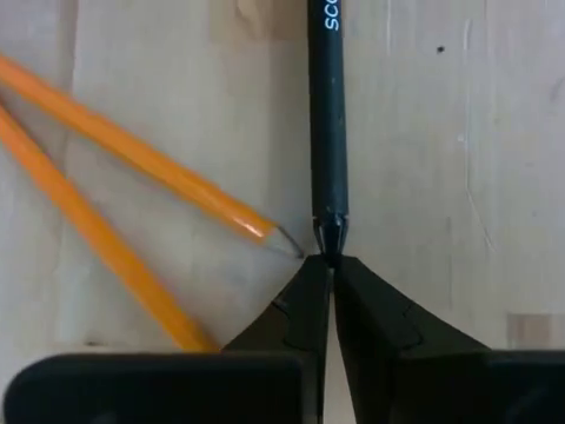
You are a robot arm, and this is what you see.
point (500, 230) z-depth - 9.9 cm
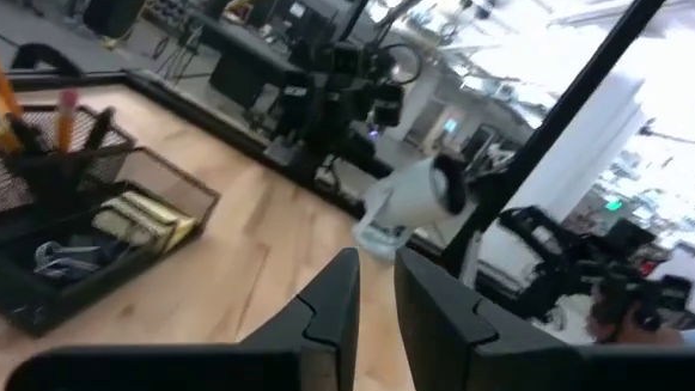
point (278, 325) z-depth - 6.3 cm
